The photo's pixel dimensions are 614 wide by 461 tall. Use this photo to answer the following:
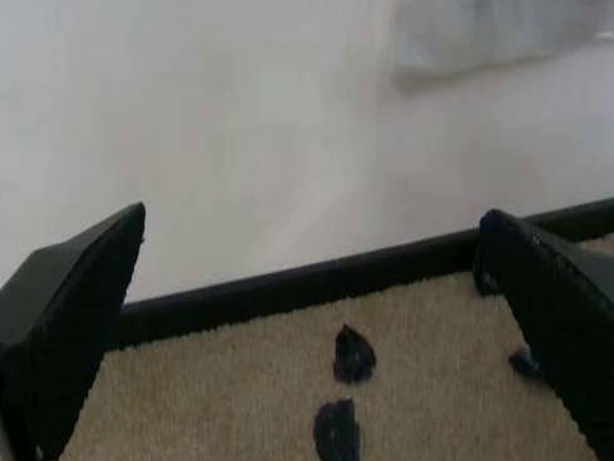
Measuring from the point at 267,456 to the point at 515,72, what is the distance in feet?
1.277

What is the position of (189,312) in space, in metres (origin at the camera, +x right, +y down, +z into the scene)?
(-0.138, 0.073, 0.476)

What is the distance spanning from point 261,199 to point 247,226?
0.097 feet

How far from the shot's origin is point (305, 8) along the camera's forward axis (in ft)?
1.136

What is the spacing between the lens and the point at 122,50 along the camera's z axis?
325 millimetres

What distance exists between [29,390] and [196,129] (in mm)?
320

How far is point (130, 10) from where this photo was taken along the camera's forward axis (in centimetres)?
31.3

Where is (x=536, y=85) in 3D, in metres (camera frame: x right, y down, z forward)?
(0.246, -0.116, 0.447)

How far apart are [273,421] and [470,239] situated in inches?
11.82

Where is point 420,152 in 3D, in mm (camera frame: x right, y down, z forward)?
(124, -64, 452)

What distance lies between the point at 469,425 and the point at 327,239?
0.207 meters

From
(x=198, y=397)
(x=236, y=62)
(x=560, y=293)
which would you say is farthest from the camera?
(x=198, y=397)

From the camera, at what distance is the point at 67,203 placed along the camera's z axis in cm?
37.7

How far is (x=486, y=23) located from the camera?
15.19 inches

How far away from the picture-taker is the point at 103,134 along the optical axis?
355mm

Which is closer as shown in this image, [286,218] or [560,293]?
[560,293]

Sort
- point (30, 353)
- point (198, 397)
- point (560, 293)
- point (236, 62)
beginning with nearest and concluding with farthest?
point (30, 353)
point (560, 293)
point (236, 62)
point (198, 397)

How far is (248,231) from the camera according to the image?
44.8 cm

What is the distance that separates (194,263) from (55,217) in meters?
0.144

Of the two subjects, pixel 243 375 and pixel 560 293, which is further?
pixel 243 375

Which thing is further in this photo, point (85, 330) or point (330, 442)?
point (330, 442)

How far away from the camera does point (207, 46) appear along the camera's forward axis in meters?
0.341

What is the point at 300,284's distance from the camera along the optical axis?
19.51 inches
